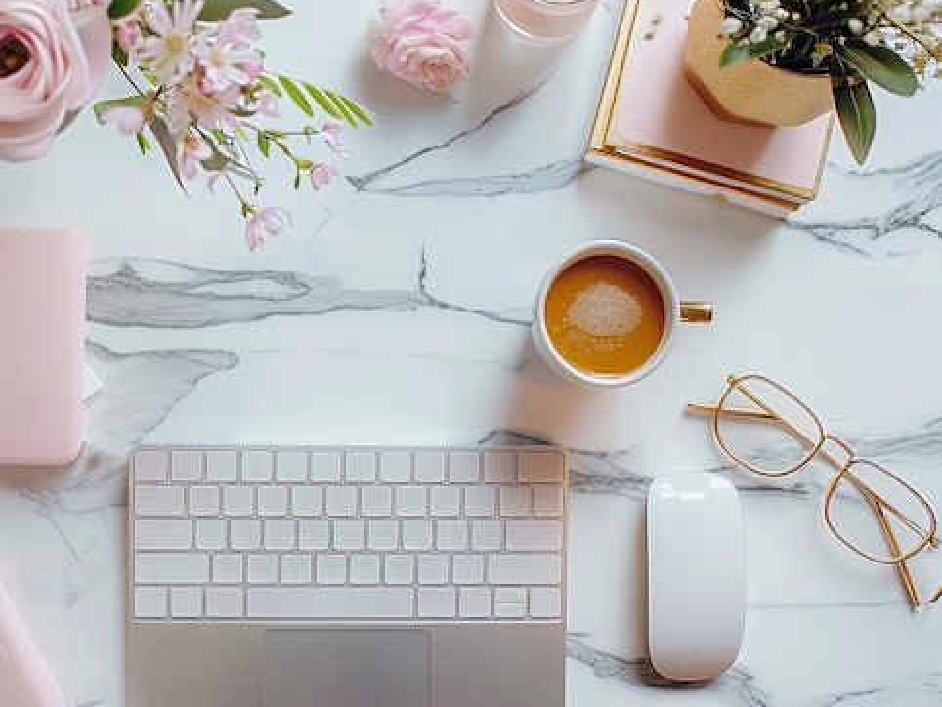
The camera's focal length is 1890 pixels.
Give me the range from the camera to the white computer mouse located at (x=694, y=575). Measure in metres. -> 1.076 metres.
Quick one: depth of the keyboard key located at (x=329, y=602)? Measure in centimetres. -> 107.8 centimetres.
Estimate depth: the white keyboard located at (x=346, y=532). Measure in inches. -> 42.5 inches.
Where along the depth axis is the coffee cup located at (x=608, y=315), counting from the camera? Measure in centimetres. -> 105.8 centimetres.
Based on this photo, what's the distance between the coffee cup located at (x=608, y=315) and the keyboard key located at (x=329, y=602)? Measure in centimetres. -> 22.8 centimetres.
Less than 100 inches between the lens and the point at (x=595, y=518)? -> Yes.
